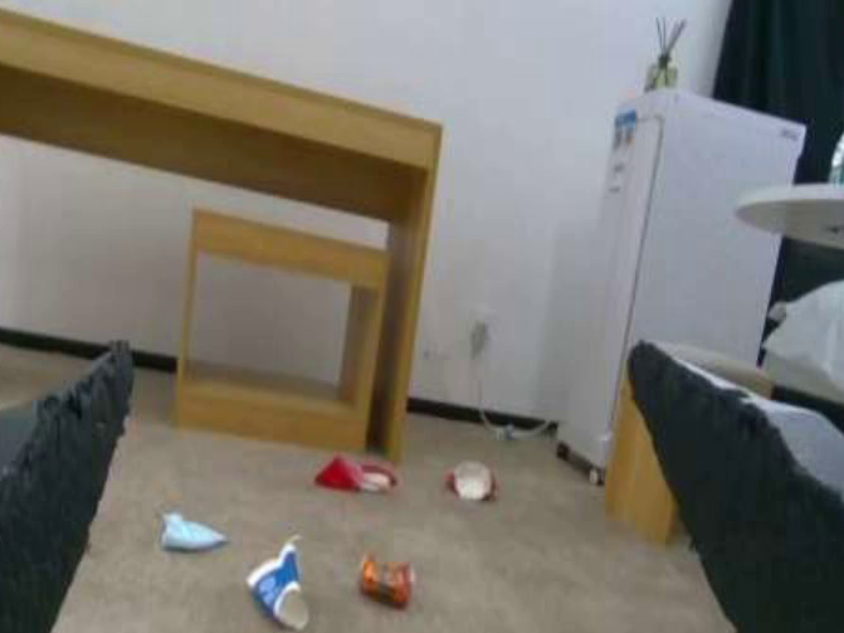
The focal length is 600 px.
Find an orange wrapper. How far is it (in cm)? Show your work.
Pixel: (385, 578)
Opposite edges: (360, 577), (411, 587)
Apparent span = √((411 − 360)² + (587 − 577)²) = 52 px
True span ≈ 9.2 cm
Depth = focal length × true span / apparent span = 600 × 9.2 / 52 = 106.2 cm
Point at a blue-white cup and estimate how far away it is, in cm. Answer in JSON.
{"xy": [281, 584], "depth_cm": 97.8}
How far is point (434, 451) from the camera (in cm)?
203.8
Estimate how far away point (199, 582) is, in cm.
102.5
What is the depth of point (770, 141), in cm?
197.5
